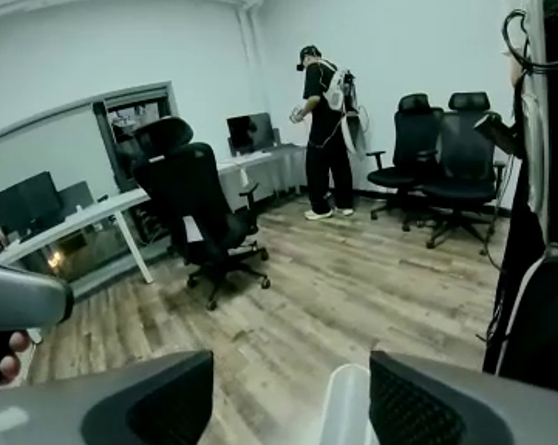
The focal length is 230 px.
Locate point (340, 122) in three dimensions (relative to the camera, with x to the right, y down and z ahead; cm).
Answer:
(57.8, -95.0, 209.4)

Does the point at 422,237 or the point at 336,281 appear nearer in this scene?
the point at 336,281

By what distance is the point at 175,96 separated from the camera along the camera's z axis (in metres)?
2.352

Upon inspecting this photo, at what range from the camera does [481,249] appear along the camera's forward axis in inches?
54.64

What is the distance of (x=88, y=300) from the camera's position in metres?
1.816

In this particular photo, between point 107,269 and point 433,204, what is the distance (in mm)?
3612

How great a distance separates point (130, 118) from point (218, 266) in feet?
6.470

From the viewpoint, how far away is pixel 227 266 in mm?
1687

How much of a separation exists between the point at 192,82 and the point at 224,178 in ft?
3.958

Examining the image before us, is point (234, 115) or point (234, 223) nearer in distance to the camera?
point (234, 223)

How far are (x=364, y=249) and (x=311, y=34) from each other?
2.537 metres

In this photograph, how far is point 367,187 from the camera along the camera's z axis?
277.1 centimetres

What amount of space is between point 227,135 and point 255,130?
354 millimetres

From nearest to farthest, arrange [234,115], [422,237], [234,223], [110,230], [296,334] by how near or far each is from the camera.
1. [296,334]
2. [234,223]
3. [422,237]
4. [110,230]
5. [234,115]

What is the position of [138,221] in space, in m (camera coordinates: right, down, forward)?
(-1.663, -0.026, 2.537)

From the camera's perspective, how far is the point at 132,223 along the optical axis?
2.513 metres

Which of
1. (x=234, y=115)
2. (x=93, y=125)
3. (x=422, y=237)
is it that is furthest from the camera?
(x=234, y=115)

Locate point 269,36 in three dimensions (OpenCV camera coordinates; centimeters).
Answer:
(-13.7, -255.7, 276.3)

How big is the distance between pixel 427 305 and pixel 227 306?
120.5cm

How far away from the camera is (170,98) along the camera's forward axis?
235.6cm

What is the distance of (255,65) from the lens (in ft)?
9.334

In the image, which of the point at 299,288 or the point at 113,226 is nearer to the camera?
the point at 299,288

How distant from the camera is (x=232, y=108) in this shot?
2799mm
